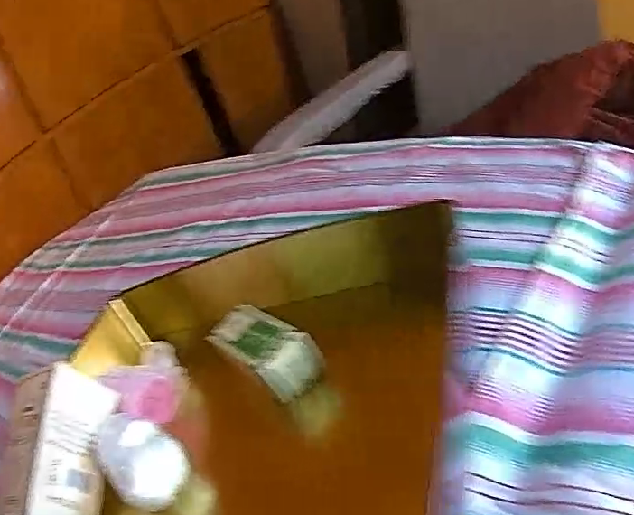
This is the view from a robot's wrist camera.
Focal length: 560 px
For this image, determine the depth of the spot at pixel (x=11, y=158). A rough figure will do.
0.94 metres

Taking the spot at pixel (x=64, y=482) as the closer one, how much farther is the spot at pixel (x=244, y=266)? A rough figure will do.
0.11 metres

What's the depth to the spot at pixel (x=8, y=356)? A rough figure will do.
0.60 metres

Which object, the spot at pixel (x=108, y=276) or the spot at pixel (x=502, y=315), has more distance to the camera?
the spot at pixel (x=108, y=276)

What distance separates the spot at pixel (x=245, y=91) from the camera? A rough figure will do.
1.37 metres

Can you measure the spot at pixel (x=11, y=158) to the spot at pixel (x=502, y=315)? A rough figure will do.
0.97 metres

